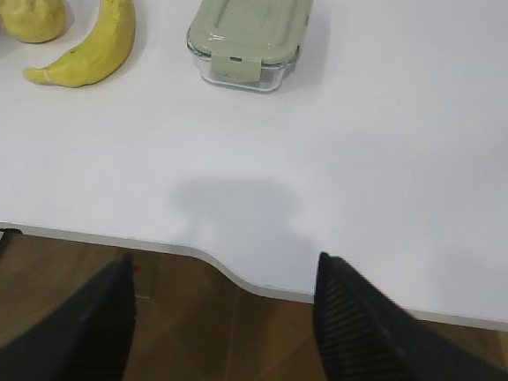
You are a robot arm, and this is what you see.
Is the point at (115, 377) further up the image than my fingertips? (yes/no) No.
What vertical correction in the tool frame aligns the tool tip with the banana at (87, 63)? The banana at (87, 63) is 1.6cm up.
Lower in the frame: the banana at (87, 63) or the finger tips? In the frame, the finger tips appear lower than the banana at (87, 63).
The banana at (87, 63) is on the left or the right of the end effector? I'm going with left.
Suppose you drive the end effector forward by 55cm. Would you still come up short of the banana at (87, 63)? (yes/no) no
